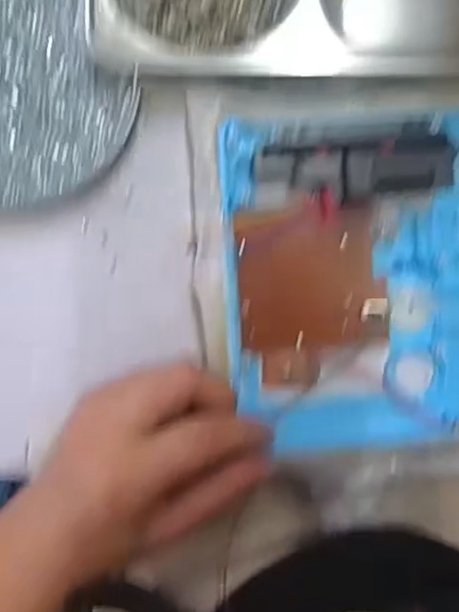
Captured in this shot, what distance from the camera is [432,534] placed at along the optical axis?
16.32 inches

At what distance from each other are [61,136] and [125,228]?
0.193ft

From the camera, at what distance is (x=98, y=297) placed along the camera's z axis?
34.4 cm

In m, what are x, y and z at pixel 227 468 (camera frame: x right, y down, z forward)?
(0.001, 0.074, 0.296)

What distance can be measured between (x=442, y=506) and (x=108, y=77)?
0.355 metres

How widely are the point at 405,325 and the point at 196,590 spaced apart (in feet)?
0.778

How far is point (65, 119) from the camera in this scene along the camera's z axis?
32.5cm

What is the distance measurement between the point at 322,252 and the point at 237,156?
0.064 metres

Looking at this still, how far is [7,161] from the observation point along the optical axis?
1.072 feet

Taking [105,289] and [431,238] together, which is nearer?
[431,238]

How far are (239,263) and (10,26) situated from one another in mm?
174

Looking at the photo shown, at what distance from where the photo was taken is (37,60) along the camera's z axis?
12.60 inches

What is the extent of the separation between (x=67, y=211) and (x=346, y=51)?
175 millimetres

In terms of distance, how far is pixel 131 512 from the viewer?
10.81 inches

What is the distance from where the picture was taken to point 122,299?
34.3cm

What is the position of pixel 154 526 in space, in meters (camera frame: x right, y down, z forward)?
(-0.032, 0.098, 0.293)

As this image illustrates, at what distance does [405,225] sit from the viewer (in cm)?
30.3

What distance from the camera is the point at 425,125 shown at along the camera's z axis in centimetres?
27.1

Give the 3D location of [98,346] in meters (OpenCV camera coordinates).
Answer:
(-0.070, 0.020, 0.347)
